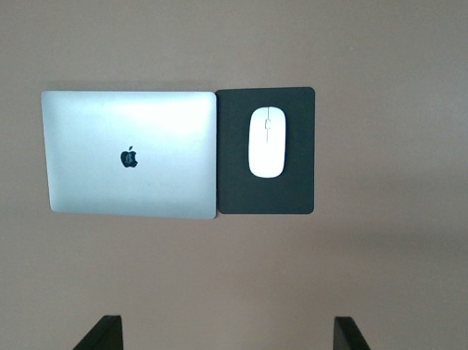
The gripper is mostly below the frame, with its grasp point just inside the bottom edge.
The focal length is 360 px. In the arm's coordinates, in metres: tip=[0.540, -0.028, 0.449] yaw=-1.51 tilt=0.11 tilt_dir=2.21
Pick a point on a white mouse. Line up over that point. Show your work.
White mouse: at (269, 121)
Going straight down, the gripper lands at: (269, 195)
Offset right in the image: about 0.001 m
Offset up in the image: about 0.122 m
Image right, in the arm's axes = (cos(yaw), sin(yaw)) = (cos(-1.51), sin(-1.51)) = (0.061, -0.998)
Image up, in the arm's axes = (-sin(yaw), cos(yaw)) = (0.998, 0.061)
Move = offset right * image right + offset up * image up = 0.001 * (0.061, -0.998) + 0.122 * (0.998, 0.061) = (0.122, 0.006) m
Goal = tip + move = (0.540, -0.028) + (0.122, 0.006) = (0.662, -0.022) m
Length of the move = sqrt(0.122^2 + 0.006^2) = 0.122 m
Already lined up (within 0.02 m)? 0.122 >= 0.02, so no
